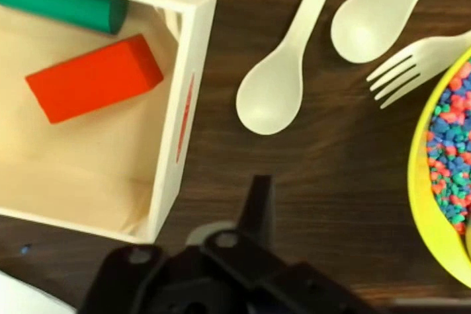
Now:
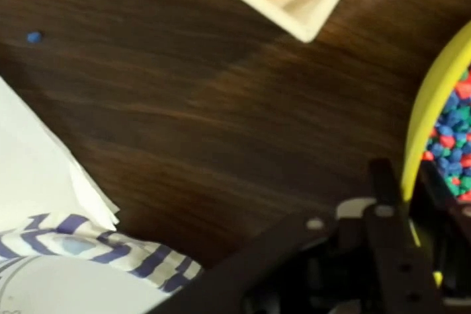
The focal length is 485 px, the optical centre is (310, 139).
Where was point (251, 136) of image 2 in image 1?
hidden
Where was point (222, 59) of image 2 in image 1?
hidden
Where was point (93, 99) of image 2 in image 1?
[74, 271]
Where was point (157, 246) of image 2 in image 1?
out of view
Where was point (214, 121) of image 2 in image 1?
hidden
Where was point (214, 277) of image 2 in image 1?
on the gripper
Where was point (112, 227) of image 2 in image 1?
out of view
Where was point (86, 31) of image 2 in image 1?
[54, 236]
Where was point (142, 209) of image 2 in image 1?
out of view
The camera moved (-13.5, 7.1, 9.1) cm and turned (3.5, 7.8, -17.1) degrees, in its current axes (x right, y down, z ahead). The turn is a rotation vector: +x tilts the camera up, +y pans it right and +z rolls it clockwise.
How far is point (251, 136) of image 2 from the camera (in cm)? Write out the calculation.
Match in image 1: hidden, so can't triangulate
Depth by eye ≈ 23.0 cm
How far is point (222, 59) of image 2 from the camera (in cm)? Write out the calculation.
Match in image 1: hidden, so can't triangulate
Depth by eye ≈ 21.7 cm
